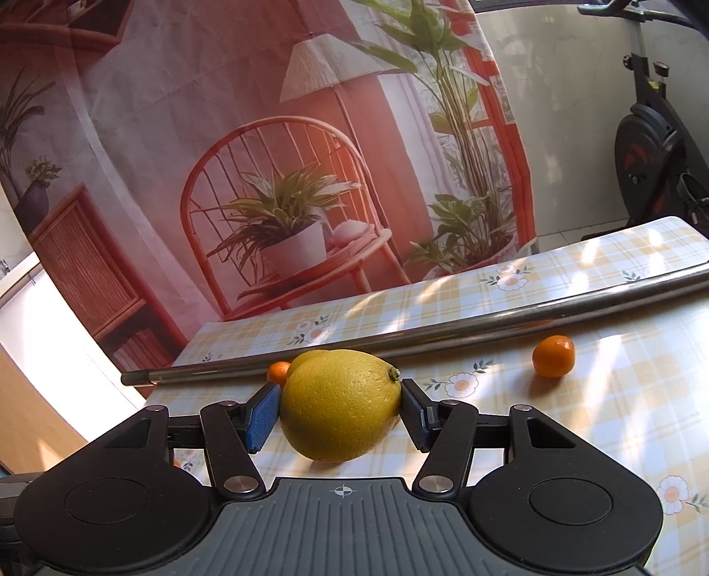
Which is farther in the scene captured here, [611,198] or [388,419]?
[611,198]

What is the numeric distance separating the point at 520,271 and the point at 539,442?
36.4 cm

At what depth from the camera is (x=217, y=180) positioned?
582 millimetres

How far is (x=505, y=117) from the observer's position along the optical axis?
70.3 centimetres

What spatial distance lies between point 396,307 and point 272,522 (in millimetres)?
392

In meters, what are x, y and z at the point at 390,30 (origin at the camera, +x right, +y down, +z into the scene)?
(0.113, -0.628, 0.540)

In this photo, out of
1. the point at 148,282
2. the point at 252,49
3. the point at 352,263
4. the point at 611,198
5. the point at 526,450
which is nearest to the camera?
the point at 526,450

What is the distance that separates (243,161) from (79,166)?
0.36m

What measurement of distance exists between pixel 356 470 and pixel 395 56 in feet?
2.55

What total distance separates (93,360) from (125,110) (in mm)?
960

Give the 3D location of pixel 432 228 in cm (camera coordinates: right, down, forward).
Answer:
(23.0, -20.2, 78.6)

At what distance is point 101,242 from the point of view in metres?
0.54

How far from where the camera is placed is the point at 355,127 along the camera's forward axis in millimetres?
621

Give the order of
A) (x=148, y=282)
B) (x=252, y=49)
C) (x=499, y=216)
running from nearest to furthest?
1. (x=252, y=49)
2. (x=148, y=282)
3. (x=499, y=216)

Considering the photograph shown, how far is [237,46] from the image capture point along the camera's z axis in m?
0.47

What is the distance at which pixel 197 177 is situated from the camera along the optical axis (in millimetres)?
566

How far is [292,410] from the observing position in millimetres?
123

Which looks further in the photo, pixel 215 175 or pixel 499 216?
pixel 499 216

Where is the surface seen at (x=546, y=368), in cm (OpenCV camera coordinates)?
(17.0, 4.8, 23.1)

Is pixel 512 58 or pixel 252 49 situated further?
pixel 512 58

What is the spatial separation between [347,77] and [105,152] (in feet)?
1.69

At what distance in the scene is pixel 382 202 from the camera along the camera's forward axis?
0.72m

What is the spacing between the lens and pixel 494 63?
0.63m
